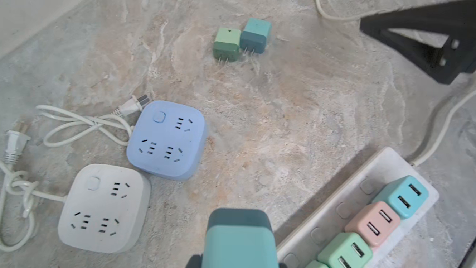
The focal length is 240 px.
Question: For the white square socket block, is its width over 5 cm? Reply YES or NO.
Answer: YES.

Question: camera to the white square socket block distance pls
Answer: About 30.3 cm.

